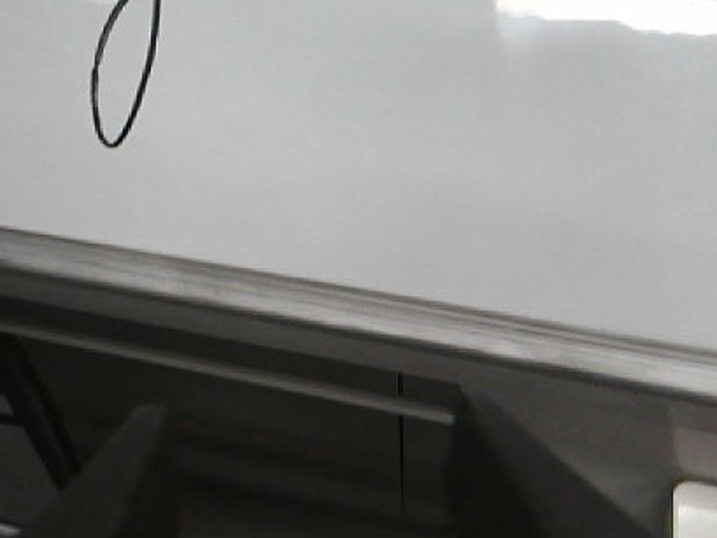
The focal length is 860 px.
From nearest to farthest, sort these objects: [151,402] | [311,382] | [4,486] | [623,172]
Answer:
1. [623,172]
2. [311,382]
3. [151,402]
4. [4,486]

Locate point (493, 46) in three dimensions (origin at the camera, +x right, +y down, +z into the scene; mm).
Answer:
(52, -86, 332)

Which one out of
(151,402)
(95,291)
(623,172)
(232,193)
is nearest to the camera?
(623,172)

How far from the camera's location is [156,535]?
10.1 centimetres

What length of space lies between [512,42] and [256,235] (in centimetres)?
13.5

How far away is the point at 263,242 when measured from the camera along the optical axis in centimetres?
37.7

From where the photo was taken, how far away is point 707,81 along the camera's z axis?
0.316 m

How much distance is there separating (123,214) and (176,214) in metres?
0.027

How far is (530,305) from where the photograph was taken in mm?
355

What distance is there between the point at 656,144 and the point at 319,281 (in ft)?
0.480

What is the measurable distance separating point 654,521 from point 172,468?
44.1 centimetres

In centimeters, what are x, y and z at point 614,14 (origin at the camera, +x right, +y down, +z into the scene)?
(9.4, -9.4, 31.8)

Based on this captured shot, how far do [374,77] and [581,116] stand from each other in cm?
8.2

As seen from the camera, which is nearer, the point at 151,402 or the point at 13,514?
the point at 151,402

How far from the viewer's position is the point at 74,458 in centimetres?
66.4

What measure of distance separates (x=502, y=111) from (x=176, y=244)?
0.157 metres

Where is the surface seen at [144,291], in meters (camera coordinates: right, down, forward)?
(-0.099, 0.011, 0.394)

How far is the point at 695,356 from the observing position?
0.344 m

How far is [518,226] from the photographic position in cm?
34.8

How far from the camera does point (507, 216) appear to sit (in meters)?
0.348

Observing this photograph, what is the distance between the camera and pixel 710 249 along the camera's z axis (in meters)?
0.331

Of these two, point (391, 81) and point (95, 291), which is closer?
point (391, 81)

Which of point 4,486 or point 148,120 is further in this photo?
point 4,486
